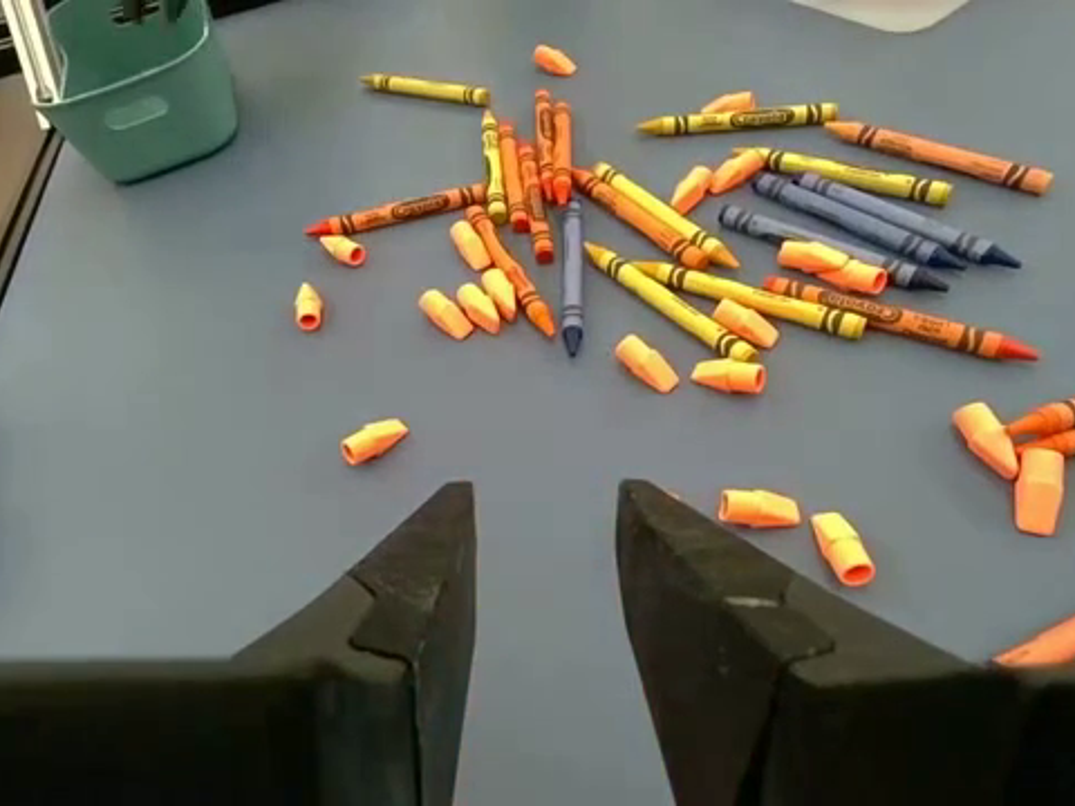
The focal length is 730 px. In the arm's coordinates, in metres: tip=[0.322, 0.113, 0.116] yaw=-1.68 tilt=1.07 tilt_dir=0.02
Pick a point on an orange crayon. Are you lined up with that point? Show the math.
Orange crayon: at (1022, 177)
Spot straight below the gripper: (616, 742)
Error right in the image ≈ 0.188 m
Error up in the image ≈ 0.201 m
Image right, in the arm's axes = (cos(yaw), sin(yaw)) = (cos(-1.68), sin(-1.68)) = (-0.109, -0.994)
Image up, in the arm's axes = (-sin(yaw), cos(yaw)) = (0.994, -0.109)
Move = error right · image right + error up · image up = 0.188 · (-0.109, -0.994) + 0.201 · (0.994, -0.109) = (0.179, -0.209) m
Target = tip + move = (0.322, 0.113) + (0.179, -0.209) = (0.501, -0.096) m
Length of the move = √(0.179² + (-0.209)²) = 0.275 m
Lined up (within 0.02 m)? 0.275 ≥ 0.02, so no
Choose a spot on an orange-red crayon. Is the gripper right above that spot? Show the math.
Orange-red crayon: at (449, 200)
Spot straight below the gripper: (616, 742)
Error right in the image ≈ -0.050 m
Error up in the image ≈ 0.248 m
Image right, in the arm's axes = (cos(yaw), sin(yaw)) = (cos(-1.68), sin(-1.68)) = (-0.109, -0.994)
Image up, in the arm's axes = (-sin(yaw), cos(yaw)) = (0.994, -0.109)
Move = error right · image right + error up · image up = -0.050 · (-0.109, -0.994) + 0.248 · (0.994, -0.109) = (0.252, 0.023) m
Target = tip + move = (0.322, 0.113) + (0.252, 0.023) = (0.574, 0.136) m
Length of the move = √(0.252² + 0.023²) = 0.253 m
Lined up (within 0.02 m)? 0.253 ≥ 0.02, so no
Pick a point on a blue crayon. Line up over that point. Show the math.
Blue crayon: at (778, 189)
Spot straight below the gripper: (616, 742)
Error right in the image ≈ 0.097 m
Error up in the image ≈ 0.217 m
Image right, in the arm's axes = (cos(yaw), sin(yaw)) = (cos(-1.68), sin(-1.68)) = (-0.109, -0.994)
Image up, in the arm's axes = (-sin(yaw), cos(yaw)) = (0.994, -0.109)
Move = error right · image right + error up · image up = 0.097 · (-0.109, -0.994) + 0.217 · (0.994, -0.109) = (0.205, -0.120) m
Target = tip + move = (0.322, 0.113) + (0.205, -0.120) = (0.527, -0.007) m
Length of the move = √(0.205² + (-0.120)²) = 0.238 m
Already lined up (within 0.02 m)? 0.238 ≥ 0.02, so no
